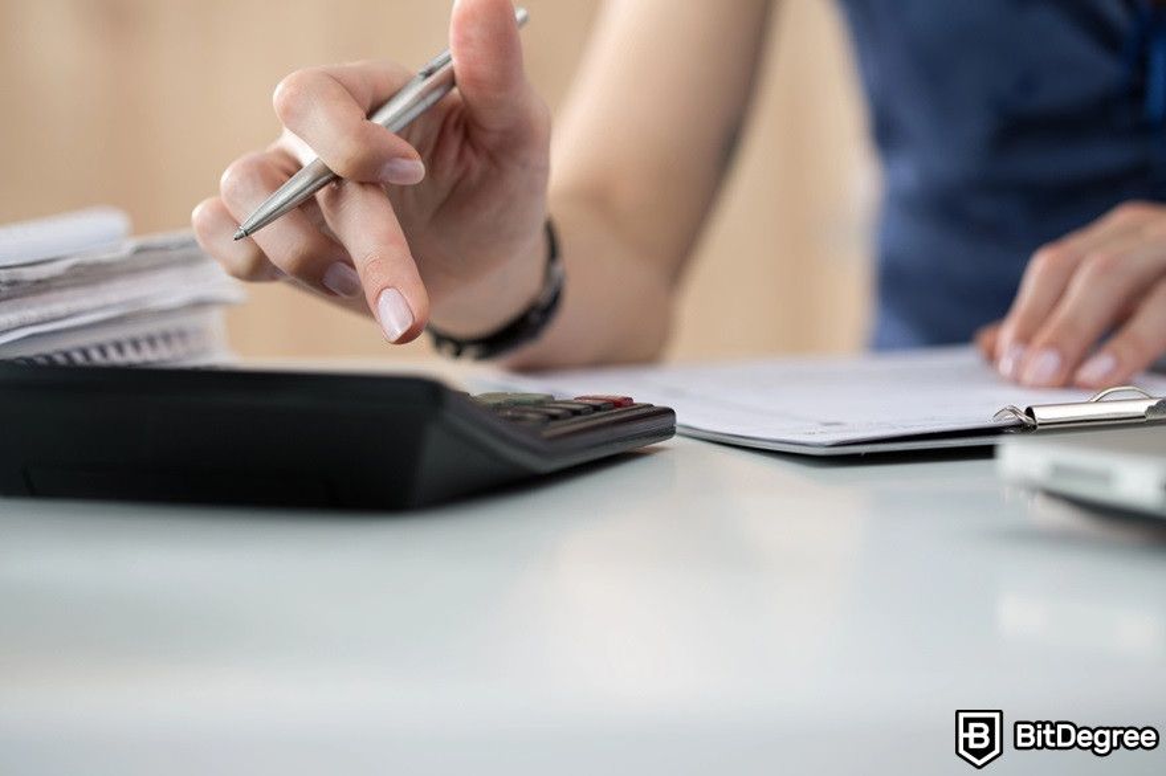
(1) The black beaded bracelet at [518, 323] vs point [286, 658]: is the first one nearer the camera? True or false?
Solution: false
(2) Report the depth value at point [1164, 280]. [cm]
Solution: about 76.7 cm
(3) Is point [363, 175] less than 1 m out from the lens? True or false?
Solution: true
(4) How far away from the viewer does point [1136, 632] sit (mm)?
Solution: about 435 mm
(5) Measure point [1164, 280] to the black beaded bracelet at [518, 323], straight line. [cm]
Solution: about 26.0 cm
